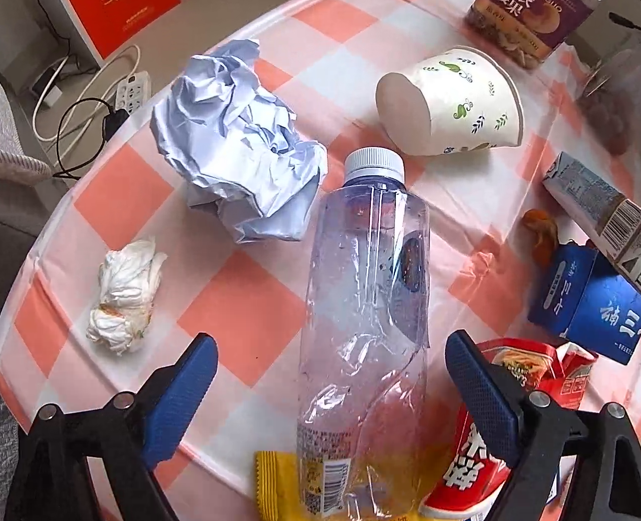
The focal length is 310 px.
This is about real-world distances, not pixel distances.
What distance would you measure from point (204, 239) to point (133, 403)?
0.373ft

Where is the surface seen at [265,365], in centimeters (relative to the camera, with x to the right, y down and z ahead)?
(-3.0, 5.7, 15.8)

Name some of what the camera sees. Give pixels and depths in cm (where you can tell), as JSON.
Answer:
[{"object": "crushed clear plastic bottle", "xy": [368, 293]}, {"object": "paper cup", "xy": [453, 103], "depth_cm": 13.9}, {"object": "white tissue wad", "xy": [126, 290], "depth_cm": 12.4}, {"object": "checked tablecloth", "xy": [238, 318], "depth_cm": 16.1}]

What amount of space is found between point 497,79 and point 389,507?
246mm

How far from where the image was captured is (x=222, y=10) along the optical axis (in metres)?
0.519

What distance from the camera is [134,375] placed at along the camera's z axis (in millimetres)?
149

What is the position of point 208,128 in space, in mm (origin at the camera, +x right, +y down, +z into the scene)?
(-42, -49, 102)

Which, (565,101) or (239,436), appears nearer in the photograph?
(239,436)

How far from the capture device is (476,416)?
8.0 cm

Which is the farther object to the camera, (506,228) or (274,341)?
(506,228)

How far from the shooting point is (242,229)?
136 mm

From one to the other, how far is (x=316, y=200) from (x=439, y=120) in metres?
0.082

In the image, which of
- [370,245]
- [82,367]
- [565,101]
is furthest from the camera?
[565,101]

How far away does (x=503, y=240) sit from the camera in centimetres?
18.0

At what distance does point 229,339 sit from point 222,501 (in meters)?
0.107

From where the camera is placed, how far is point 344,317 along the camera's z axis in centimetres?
11.9

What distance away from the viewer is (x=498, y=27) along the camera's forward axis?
19.8 centimetres

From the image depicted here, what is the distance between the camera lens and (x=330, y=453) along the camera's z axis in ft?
0.338
